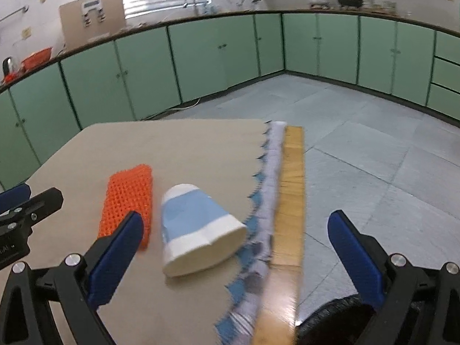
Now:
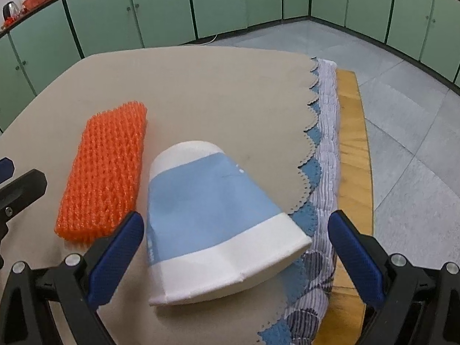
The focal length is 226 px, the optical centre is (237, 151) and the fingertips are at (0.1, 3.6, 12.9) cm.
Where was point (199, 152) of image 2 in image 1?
[186, 189]
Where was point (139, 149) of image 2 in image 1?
[150, 193]
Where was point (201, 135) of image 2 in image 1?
[187, 181]
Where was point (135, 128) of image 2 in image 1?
[146, 181]
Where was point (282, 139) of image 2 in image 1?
[238, 182]
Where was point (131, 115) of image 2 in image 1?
[142, 173]
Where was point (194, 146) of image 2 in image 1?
[184, 186]
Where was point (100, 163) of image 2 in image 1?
[126, 202]
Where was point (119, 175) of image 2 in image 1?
[140, 208]
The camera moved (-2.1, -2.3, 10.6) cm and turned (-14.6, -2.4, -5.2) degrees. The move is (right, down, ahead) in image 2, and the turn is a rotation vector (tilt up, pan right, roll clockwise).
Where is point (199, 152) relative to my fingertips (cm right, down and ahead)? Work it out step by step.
Same point in image 1: (186, 189)
Lens distortion: small
Corrected for the turn = (186, 189) rotated by (14.6, 2.4, 5.2) degrees = (196, 127)
Disparity in y = 127 - 152 = -25 px
Pixels from centre = 127 - 151 = -24 px
Depth = (focal length · move down - pixels from centre · move ahead) / disparity = (226 · (-2.3) - (-24) · 10.6) / (-25) = (-519.8 - (-254.4)) / (-25) = -265.4 / (-25) = 10.6 cm
Right of the camera = (x - centre x) · depth / focal length = (199 - 237) · 10.6 / 226 = -1.8 cm
Down from the camera = (y - centre y) · depth / focal length = (152 - 151) · 10.6 / 226 = 0.0 cm
Offset = (right, down, depth) - fingertips = (-1.8, 0.0, 10.6) - (0.1, 3.6, 12.9) = (-1.9, -3.6, -2.3) cm
Between the fingers? no
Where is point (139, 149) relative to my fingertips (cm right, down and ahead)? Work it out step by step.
Same point in image 1: (150, 193)
Lens distortion: too large to triangulate
Depth ≈ 16.8 cm
Right of the camera ≈ -7.8 cm
Down from the camera ≈ -0.1 cm
Offset = (right, down, depth) - fingertips = (-7.8, -0.1, 16.8) - (0.1, 3.6, 12.9) = (-7.9, -3.7, 3.9) cm
Between the fingers? no
